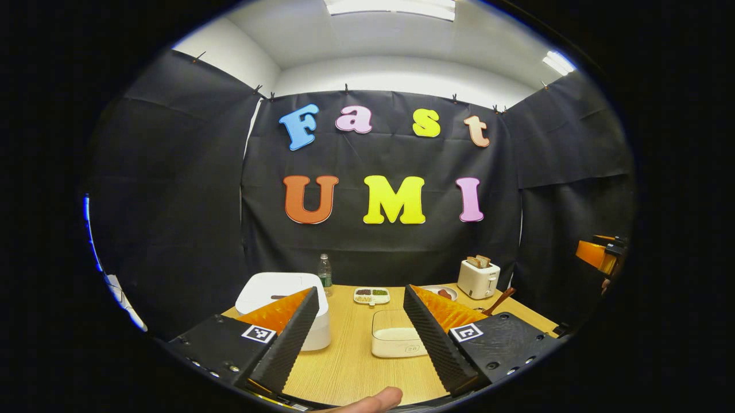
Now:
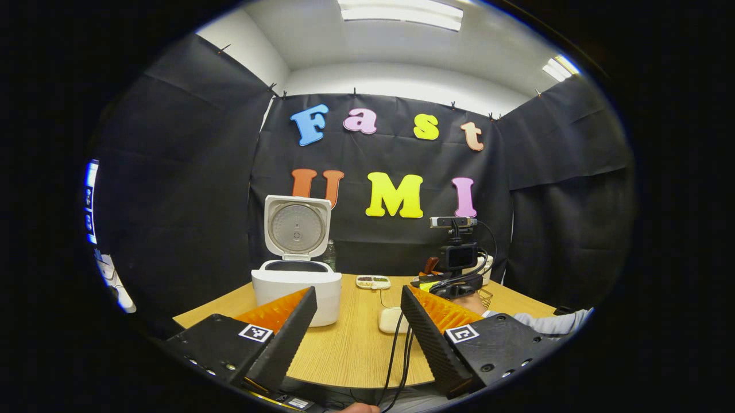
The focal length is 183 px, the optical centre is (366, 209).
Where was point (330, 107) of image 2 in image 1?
[320, 106]
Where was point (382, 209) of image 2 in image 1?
[381, 215]
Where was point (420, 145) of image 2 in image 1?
[420, 143]
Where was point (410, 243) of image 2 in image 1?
[412, 250]
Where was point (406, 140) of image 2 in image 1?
[405, 139]
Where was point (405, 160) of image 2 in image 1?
[405, 160]
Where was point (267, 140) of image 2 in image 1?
[257, 146]
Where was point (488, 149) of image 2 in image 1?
[495, 145]
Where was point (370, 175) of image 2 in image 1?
[366, 179]
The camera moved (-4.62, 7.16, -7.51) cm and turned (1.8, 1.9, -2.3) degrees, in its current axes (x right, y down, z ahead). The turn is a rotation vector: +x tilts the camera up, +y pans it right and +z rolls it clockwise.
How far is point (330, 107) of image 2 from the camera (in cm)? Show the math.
In image 1: (320, 106)
Lens distortion: too large to triangulate
Depth by eye: about 106.3 cm
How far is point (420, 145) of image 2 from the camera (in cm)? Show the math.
In image 1: (420, 143)
Lens distortion: too large to triangulate
Depth by eye: about 104.8 cm
